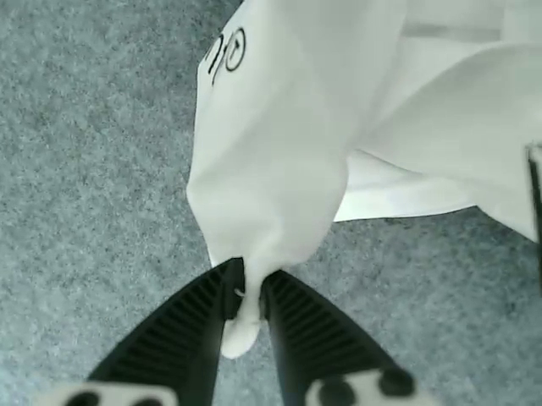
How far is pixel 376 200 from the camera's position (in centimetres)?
17.2

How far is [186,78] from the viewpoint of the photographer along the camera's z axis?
0.591 feet

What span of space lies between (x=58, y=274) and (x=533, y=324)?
0.831 feet

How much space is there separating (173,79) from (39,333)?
0.177 m

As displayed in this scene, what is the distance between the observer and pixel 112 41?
181mm

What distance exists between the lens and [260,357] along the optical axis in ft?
0.704

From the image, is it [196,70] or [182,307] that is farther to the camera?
[196,70]

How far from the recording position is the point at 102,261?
0.214m

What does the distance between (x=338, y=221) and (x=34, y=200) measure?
0.543ft

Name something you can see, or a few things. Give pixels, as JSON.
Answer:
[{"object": "white shirt", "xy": [279, 151]}]

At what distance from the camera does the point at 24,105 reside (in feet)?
0.646

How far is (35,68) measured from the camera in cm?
19.1

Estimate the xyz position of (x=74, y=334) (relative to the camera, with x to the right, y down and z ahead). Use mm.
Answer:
(-117, 79, 231)

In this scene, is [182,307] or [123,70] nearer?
[182,307]

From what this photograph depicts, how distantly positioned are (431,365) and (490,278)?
56mm

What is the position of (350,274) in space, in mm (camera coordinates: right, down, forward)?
(41, 36, 194)

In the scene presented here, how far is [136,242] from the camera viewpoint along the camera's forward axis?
208mm

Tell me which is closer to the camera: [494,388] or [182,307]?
[182,307]
